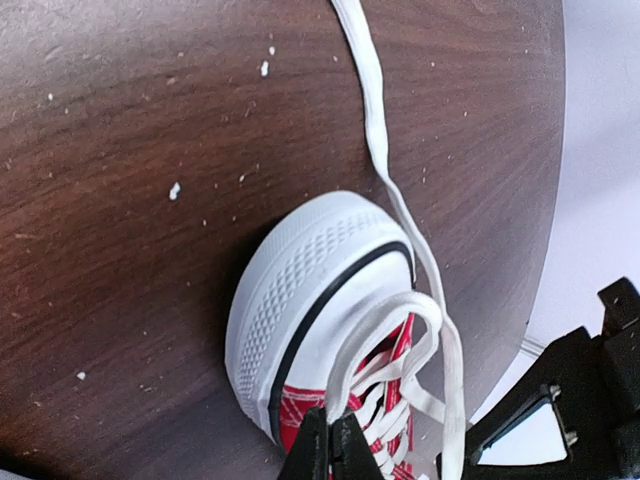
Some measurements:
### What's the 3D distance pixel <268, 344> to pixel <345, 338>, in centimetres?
2.3

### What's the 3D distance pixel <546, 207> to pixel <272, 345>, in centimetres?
46.4

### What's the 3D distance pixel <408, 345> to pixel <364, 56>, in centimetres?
12.1

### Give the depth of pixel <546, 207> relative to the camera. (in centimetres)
41.1

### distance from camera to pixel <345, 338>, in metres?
0.098

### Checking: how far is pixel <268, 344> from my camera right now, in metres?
0.092

